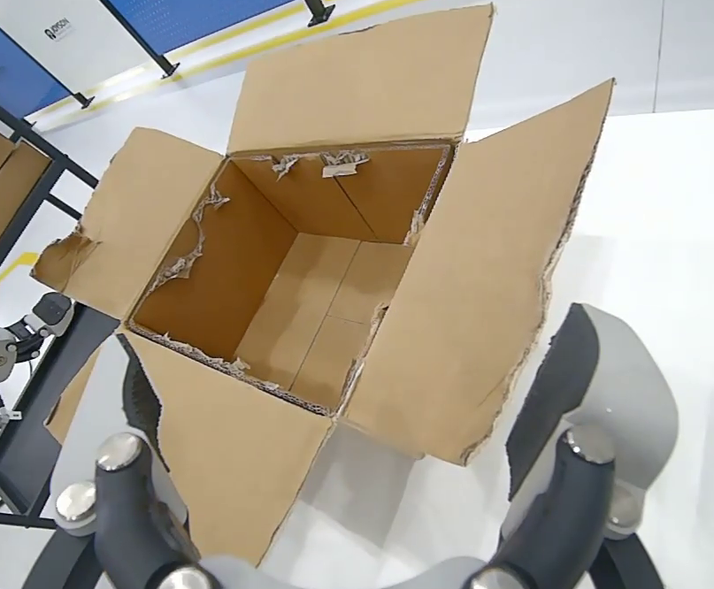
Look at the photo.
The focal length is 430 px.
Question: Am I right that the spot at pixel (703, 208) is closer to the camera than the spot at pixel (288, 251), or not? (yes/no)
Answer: Yes

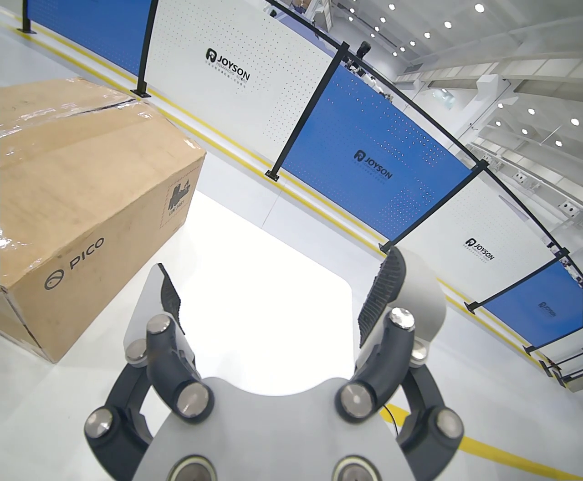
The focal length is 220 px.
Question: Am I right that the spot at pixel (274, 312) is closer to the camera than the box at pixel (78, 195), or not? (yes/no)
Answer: No

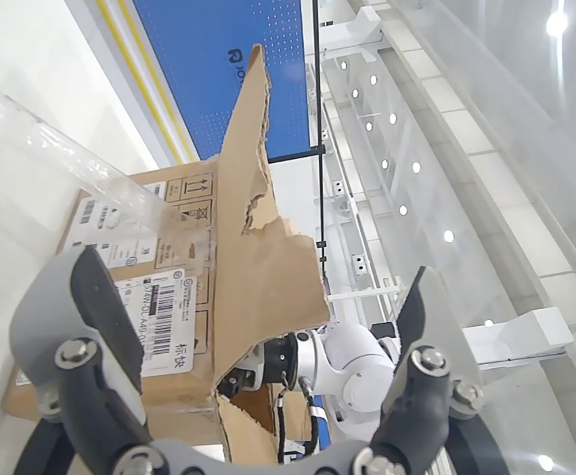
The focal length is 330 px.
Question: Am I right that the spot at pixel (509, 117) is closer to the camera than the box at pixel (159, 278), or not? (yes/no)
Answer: No

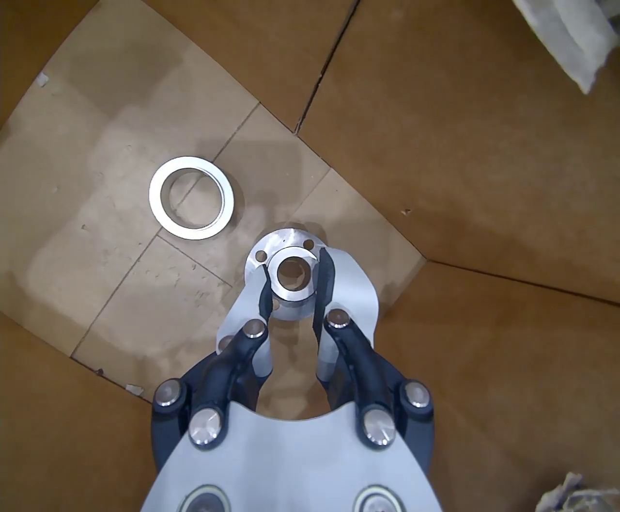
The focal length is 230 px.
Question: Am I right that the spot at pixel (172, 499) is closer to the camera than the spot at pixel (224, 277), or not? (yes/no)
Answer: Yes

